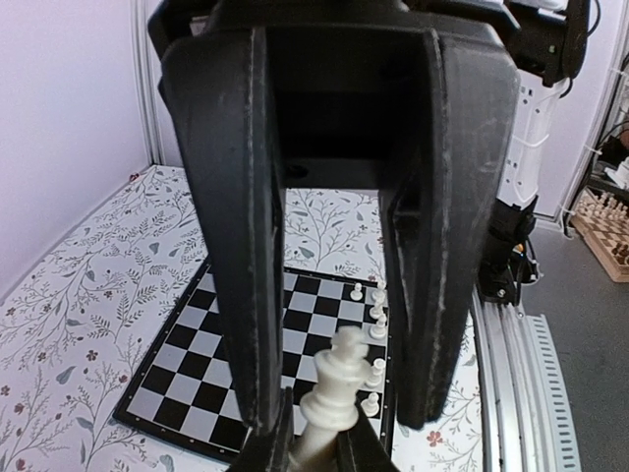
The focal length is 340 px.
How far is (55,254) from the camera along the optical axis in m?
0.477

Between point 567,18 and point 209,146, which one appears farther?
point 567,18

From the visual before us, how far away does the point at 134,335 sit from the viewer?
1.225ft

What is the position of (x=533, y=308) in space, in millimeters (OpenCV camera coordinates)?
(349, 121, 441)

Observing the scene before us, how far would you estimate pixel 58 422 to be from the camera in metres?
0.259

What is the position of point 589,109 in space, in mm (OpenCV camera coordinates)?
(585, -257, 507)

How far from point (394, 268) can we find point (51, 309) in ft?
1.680

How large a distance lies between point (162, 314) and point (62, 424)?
19.8 cm

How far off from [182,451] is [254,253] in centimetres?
32.4

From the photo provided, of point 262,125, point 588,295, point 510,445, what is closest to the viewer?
point 262,125

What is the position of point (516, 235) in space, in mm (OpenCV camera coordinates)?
(305, 6, 437)

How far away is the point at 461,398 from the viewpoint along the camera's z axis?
1.084 ft

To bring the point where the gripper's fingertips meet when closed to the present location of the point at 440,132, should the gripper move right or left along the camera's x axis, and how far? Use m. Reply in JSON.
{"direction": "right", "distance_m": 0.021}

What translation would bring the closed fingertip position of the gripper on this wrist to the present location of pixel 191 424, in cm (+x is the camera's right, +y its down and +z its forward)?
(-12.0, 13.9, 18.6)

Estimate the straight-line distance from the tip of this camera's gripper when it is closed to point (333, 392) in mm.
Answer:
29

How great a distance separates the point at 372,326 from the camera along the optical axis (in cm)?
39.5

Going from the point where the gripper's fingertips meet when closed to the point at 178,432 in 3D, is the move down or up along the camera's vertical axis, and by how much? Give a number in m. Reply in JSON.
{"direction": "down", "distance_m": 0.144}

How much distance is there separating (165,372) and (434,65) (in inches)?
14.76

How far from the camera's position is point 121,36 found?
568 mm

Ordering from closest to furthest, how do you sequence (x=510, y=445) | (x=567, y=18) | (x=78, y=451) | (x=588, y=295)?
(x=567, y=18)
(x=78, y=451)
(x=510, y=445)
(x=588, y=295)

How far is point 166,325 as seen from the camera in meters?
0.374

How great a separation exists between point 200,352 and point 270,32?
1.186 feet

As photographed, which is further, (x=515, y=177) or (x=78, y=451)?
(x=515, y=177)

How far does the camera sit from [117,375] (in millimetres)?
324

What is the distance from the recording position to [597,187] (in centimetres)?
84.6

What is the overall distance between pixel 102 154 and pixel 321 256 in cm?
51.7

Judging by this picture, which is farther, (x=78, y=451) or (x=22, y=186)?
(x=22, y=186)
